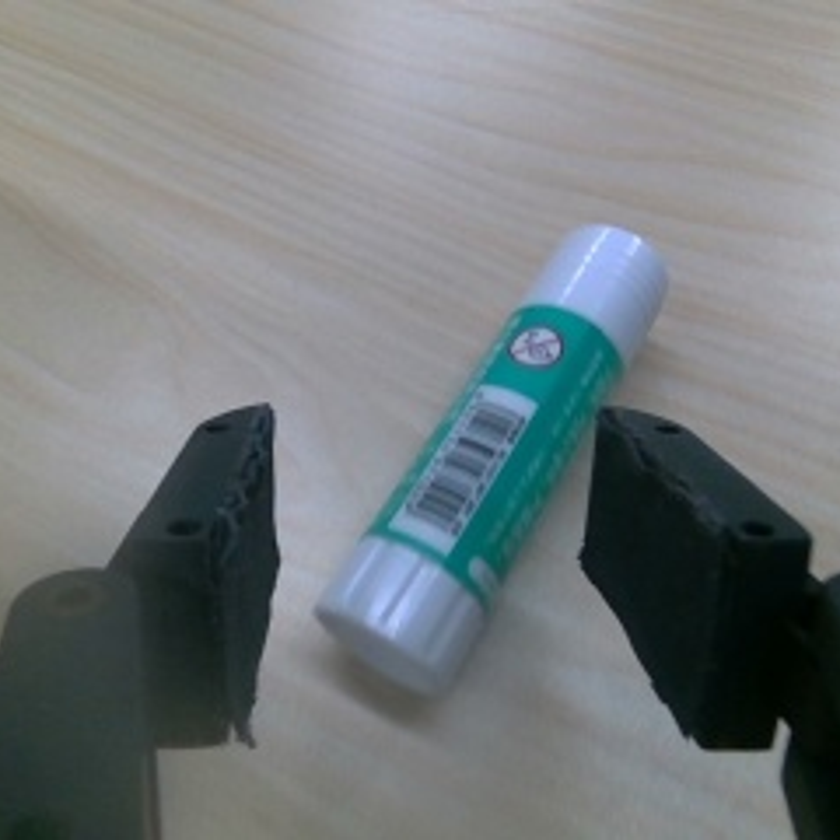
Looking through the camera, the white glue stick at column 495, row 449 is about 132 millimeters away.
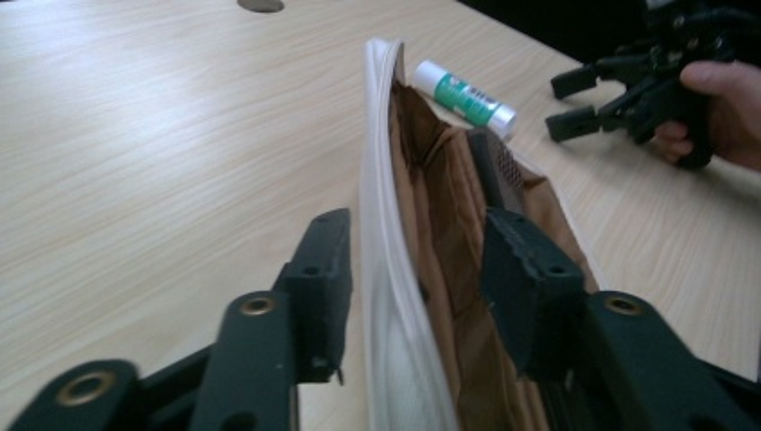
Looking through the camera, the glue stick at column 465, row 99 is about 330 millimeters away.
